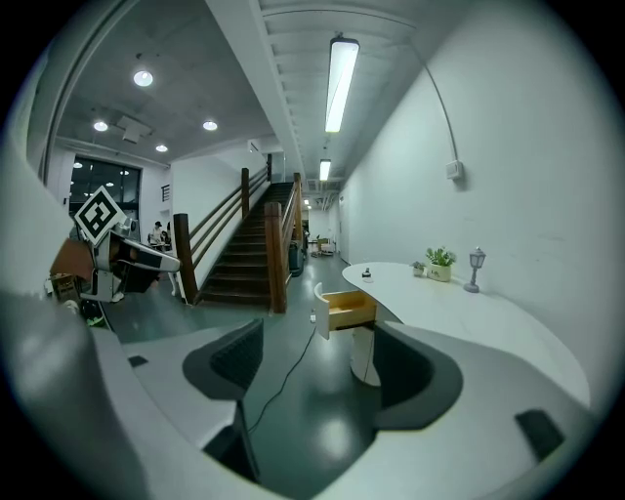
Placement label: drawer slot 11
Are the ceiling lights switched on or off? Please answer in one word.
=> On
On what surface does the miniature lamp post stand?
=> The miniature lamp post stands on a white tabletop with a curved edge.
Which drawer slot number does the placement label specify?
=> The placement label specifies drawer slot 11.
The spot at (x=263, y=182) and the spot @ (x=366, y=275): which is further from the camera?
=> That would be the spot at (x=263, y=182).
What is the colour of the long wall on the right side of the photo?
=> The long wall on the right is white.
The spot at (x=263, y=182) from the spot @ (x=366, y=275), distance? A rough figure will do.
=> About 5.2 metres.
